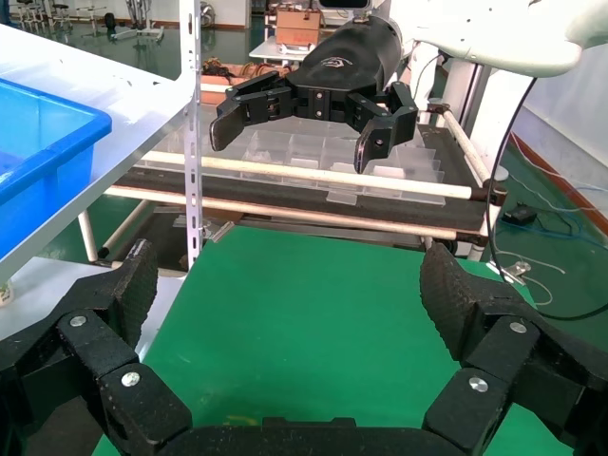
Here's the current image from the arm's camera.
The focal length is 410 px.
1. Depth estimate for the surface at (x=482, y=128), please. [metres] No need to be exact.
About 1.63 m.
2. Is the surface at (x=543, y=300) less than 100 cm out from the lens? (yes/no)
no
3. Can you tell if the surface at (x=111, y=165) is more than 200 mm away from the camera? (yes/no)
yes
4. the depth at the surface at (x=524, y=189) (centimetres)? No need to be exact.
The surface at (x=524, y=189) sits about 304 cm away.
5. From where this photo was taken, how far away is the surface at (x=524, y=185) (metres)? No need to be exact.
It's roughly 3.08 m from the lens.
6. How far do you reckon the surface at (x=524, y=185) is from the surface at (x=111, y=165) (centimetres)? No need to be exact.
It comes to 321 cm.
